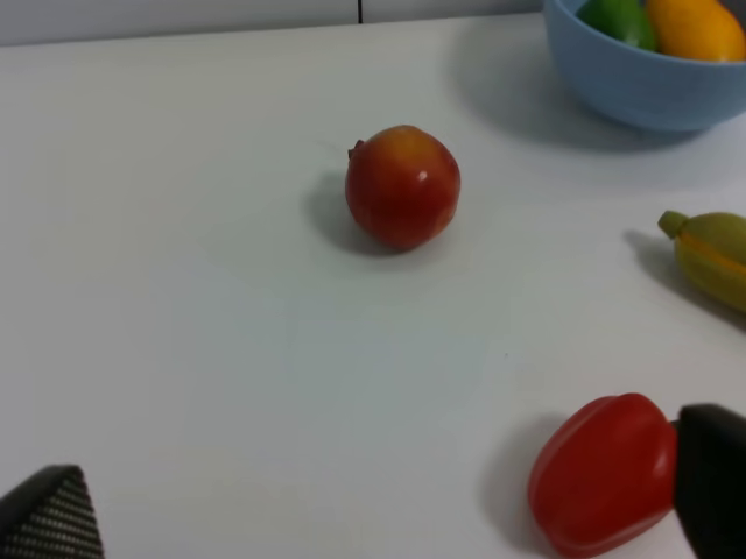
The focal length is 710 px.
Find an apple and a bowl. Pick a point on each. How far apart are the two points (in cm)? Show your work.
Apple: at (402, 188), depth ≈ 42.5 cm
Bowl: at (647, 87), depth ≈ 45.8 cm
Offset in the image plane ≈ 17.2 cm
Depth offset = 45.8 − 42.5 = 3.3 cm
Total distance = √(offset in the image plane² + depth offset²) = √(17.2² + 3.3²) = 17.5 cm
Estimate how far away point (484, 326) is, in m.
0.423
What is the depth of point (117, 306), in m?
0.432
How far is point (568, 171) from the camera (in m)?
0.515
